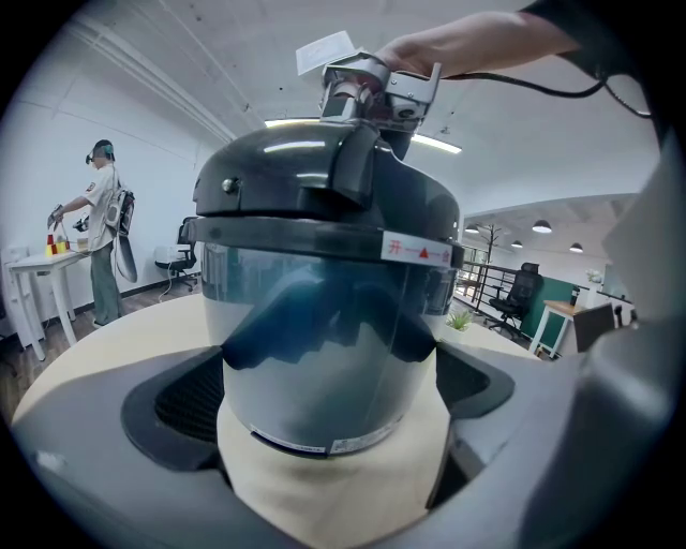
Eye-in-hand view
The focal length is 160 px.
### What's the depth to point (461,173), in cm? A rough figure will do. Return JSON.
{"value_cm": 328}

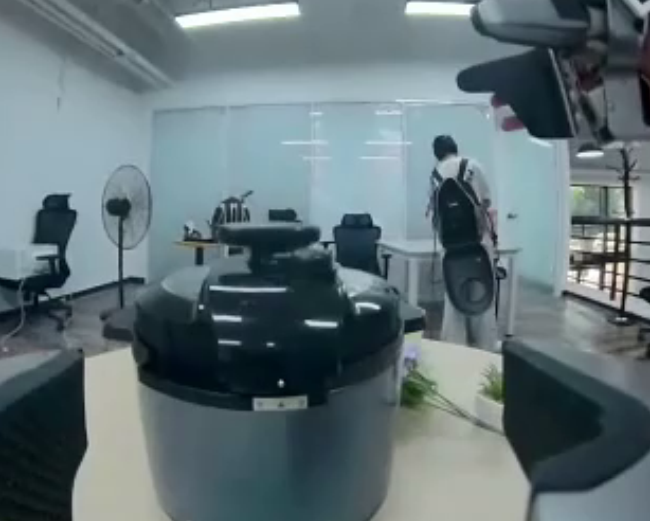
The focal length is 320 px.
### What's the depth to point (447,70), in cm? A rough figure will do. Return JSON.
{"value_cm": 355}

